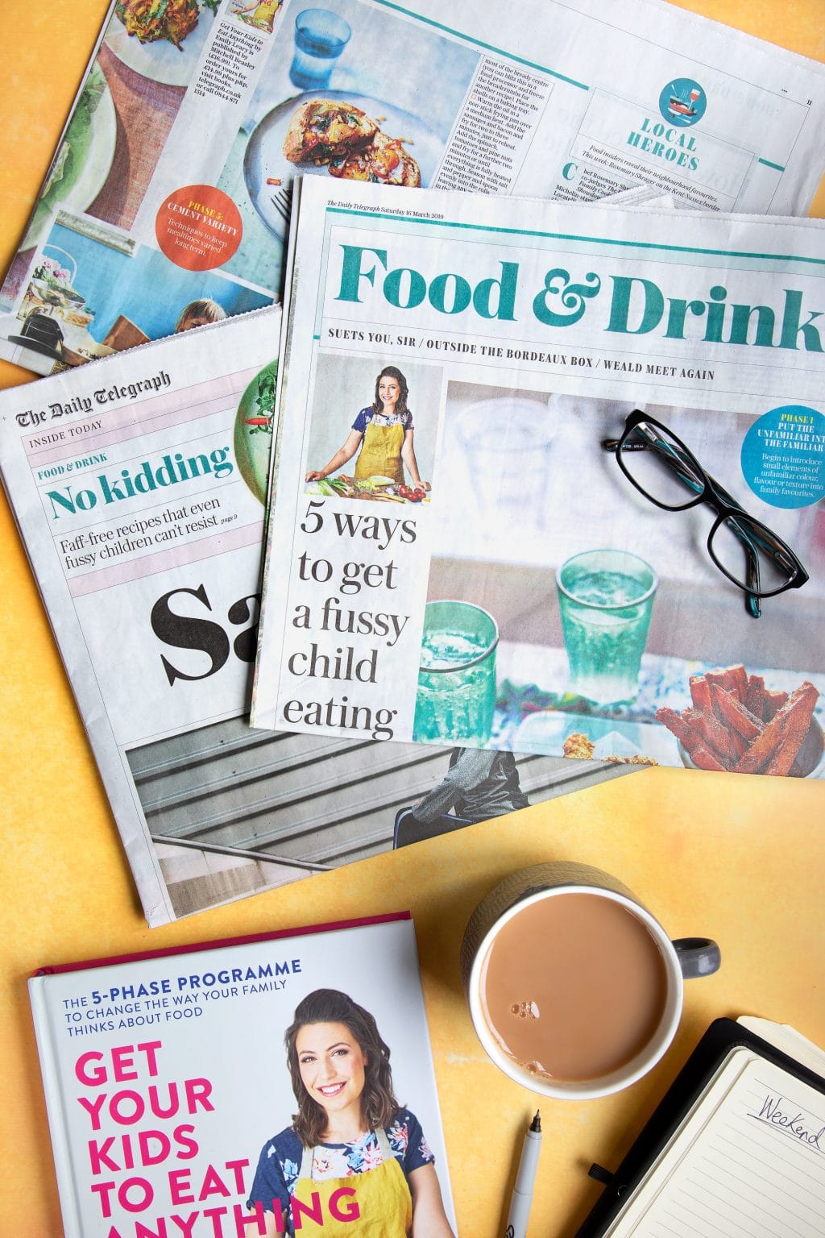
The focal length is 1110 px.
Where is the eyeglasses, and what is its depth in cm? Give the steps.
Location: (695, 488)
Edge pixels: (626, 429), (785, 589)
Apparent span = √((785 − 626)² + (589 − 429)²) = 226 px
Actual span ≈ 11.5 cm
Distance from the camera = focal length × actual span / apparent span = 1110 × 11.5 / 226 = 56.5 cm
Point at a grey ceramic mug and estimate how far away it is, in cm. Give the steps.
Location: (577, 882)
Edge pixels: (480, 905), (676, 1029)
Apparent span = √((676 − 480)² + (1029 − 905)²) = 232 px
Actual span ≈ 10.7 cm
Distance from the camera = focal length × actual span / apparent span = 1110 × 10.7 / 232 = 51.2 cm
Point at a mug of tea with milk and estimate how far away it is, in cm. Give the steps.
Location: (575, 979)
Edge pixels: (481, 903), (665, 1051)
Apparent span = √((665 − 481)² + (1051 − 903)²) = 236 px
Actual span ≈ 11.0 cm
Distance from the camera = focal length × actual span / apparent span = 1110 × 11.0 / 236 = 51.7 cm
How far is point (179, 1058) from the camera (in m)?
0.560
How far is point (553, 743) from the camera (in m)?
0.566
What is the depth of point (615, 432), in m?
0.563
